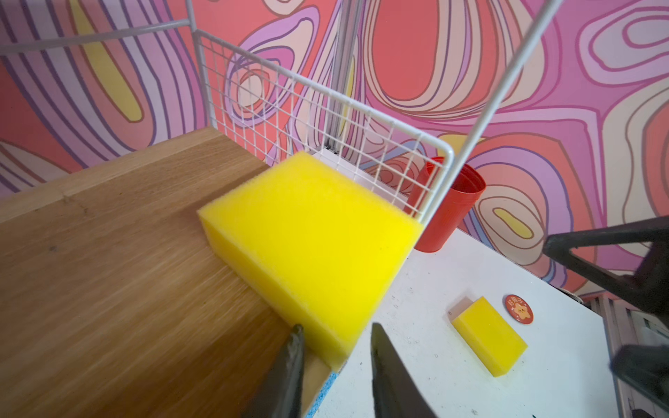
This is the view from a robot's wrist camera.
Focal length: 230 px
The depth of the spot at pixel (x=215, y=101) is 41 centimeters.
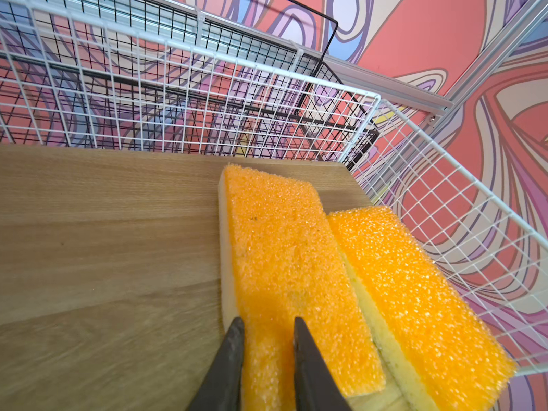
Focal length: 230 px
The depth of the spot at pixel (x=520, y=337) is 48 centimeters.
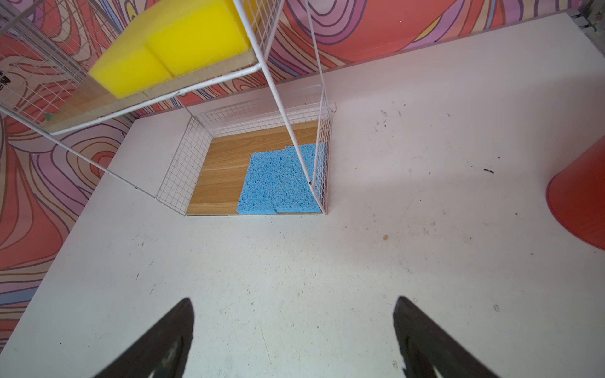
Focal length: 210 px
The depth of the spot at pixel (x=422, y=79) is 41 centimeters.
